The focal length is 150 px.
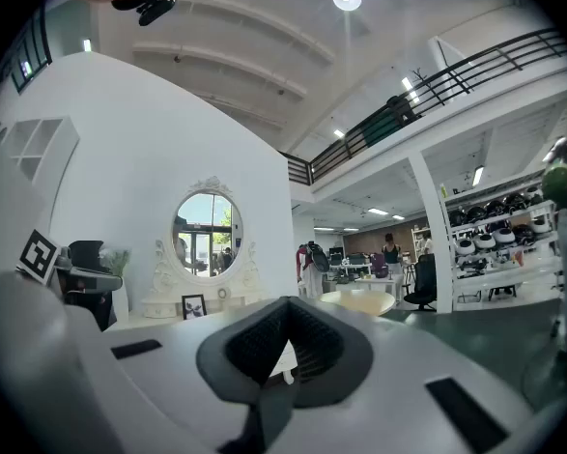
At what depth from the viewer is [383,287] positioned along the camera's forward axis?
234.8cm

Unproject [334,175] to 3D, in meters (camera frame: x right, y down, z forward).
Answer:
(1.142, -1.167, 3.063)

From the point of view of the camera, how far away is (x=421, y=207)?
4.242 m

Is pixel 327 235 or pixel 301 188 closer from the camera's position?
pixel 301 188

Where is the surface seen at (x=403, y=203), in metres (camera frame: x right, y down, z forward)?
(4.038, -0.815, 4.030)

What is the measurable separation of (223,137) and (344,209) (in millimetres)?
4393

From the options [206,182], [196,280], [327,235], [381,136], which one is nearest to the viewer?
[196,280]

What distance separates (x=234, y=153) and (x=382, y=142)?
8.370 feet

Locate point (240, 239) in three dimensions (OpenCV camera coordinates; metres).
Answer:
(-0.297, 0.084, 0.997)

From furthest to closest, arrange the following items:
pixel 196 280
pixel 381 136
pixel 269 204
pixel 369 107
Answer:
pixel 369 107 > pixel 381 136 > pixel 269 204 > pixel 196 280

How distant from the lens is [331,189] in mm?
3226

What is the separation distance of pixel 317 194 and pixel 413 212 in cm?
458.0

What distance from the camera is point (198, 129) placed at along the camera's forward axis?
0.945 metres

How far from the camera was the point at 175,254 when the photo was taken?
0.739 m

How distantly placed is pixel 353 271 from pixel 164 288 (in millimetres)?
6379

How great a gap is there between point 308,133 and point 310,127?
0.262 metres

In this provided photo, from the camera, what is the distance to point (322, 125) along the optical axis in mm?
3986

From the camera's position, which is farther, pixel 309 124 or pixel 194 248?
pixel 309 124

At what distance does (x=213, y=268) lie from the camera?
87.5 cm

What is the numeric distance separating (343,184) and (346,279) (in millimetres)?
4276

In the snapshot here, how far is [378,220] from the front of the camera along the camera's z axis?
18.347ft

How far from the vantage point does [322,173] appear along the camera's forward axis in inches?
138.98

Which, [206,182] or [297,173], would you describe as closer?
[206,182]
